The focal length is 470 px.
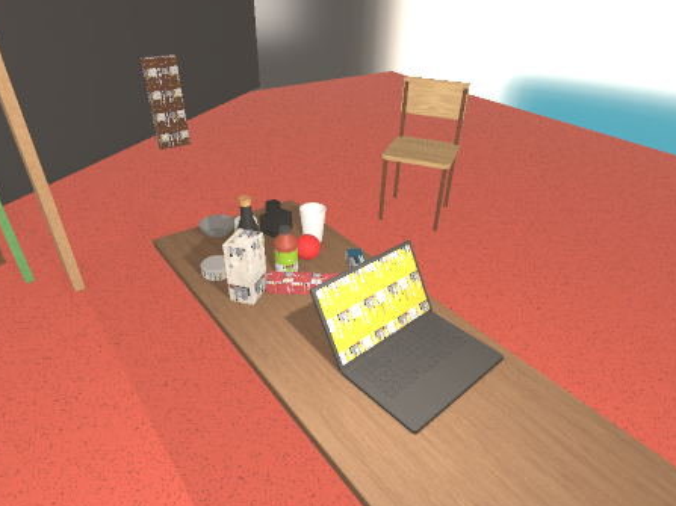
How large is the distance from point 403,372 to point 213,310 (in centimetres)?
50.4

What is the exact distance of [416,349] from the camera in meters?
1.071

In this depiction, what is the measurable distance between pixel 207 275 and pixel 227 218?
0.304 metres

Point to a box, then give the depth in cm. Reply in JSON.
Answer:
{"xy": [245, 266], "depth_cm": 115.4}

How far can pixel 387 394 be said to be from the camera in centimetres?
95.6

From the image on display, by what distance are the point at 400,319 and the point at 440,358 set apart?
0.136 metres

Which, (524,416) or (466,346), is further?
(466,346)

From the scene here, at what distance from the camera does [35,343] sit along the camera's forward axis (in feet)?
7.121

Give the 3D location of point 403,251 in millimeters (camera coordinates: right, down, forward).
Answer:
(158, -2, 1149)

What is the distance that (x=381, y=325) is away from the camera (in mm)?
1088

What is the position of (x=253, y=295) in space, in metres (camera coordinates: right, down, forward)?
(-0.216, 0.110, 1.203)

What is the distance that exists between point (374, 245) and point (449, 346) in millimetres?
1916

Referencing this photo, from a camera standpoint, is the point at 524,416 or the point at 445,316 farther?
the point at 445,316

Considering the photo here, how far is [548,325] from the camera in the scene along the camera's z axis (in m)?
2.362

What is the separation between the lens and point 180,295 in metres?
2.502

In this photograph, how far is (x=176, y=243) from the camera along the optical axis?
1460 mm

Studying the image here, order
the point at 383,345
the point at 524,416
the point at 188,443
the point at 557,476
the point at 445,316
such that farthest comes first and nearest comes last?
the point at 188,443 → the point at 445,316 → the point at 383,345 → the point at 524,416 → the point at 557,476

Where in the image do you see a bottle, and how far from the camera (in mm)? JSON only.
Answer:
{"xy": [286, 251], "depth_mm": 1267}

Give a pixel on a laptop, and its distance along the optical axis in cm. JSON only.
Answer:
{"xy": [398, 339], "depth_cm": 110.0}

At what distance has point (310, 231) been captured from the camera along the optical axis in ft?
4.756
